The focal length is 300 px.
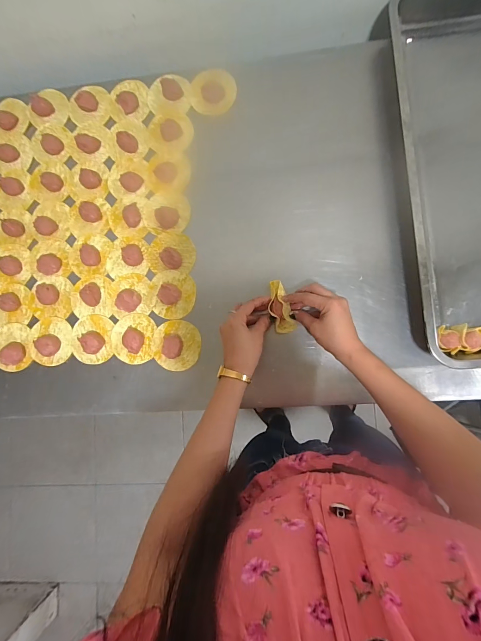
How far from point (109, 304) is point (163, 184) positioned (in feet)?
0.75

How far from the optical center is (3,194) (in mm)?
554

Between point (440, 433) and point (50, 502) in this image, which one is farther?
point (50, 502)

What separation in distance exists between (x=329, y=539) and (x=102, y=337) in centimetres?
44.7

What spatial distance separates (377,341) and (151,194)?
1.495 ft

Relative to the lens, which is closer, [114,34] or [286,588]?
[286,588]

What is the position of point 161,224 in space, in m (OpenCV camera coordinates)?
(-0.135, -0.163, 0.521)

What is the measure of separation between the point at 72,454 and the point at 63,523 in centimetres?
29.3

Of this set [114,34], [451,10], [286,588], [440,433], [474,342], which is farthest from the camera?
[451,10]

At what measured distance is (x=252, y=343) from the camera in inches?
17.24

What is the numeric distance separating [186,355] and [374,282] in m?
0.33

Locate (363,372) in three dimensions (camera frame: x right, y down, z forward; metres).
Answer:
(0.158, 0.067, 0.390)

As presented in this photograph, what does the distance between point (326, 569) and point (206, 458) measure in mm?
191

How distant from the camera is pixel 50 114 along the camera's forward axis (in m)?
0.56

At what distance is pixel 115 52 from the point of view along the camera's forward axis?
547 mm

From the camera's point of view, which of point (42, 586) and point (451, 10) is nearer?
point (451, 10)

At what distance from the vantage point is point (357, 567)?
0.19 m

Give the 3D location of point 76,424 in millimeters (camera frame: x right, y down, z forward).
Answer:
(-690, 439, 1282)

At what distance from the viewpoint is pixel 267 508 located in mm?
258

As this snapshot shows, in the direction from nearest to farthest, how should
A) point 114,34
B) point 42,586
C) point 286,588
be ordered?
point 286,588, point 114,34, point 42,586

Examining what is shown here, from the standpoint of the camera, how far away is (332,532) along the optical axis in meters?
0.22

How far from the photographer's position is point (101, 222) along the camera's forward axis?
54.3 centimetres

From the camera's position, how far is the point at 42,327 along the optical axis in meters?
0.53
